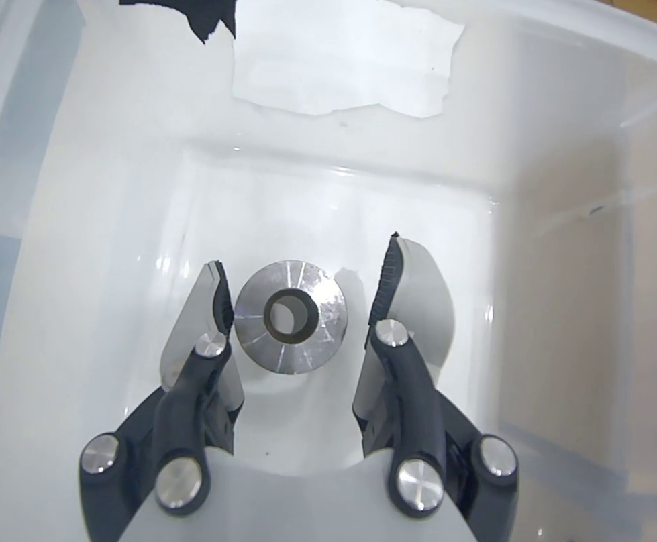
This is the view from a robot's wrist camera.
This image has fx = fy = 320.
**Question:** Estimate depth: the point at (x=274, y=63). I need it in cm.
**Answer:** 10.8 cm

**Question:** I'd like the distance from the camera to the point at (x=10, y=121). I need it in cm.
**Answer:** 6.4 cm

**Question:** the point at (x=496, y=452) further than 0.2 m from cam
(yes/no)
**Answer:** No

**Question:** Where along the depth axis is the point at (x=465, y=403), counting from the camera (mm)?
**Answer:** 163 mm

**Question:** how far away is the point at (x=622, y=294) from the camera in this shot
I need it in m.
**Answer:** 0.106 m

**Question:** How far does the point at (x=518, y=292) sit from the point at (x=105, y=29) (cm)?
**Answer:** 19.2 cm

